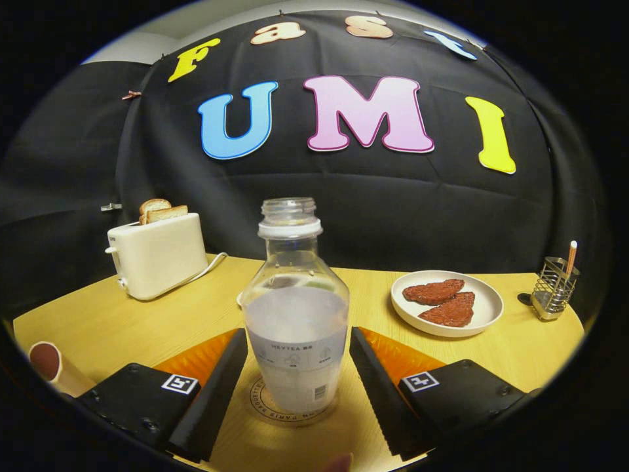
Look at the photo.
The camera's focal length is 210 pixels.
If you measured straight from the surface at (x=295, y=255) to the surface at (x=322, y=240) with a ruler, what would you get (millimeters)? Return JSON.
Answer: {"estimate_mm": 477}
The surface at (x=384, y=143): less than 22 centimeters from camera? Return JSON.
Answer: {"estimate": false}
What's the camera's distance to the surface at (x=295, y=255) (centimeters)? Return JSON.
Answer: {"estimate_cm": 10.3}
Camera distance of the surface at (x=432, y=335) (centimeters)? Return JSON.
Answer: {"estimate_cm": 23.5}
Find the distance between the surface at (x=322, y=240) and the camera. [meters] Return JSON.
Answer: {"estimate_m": 0.579}
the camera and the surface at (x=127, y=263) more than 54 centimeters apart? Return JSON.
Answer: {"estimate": false}
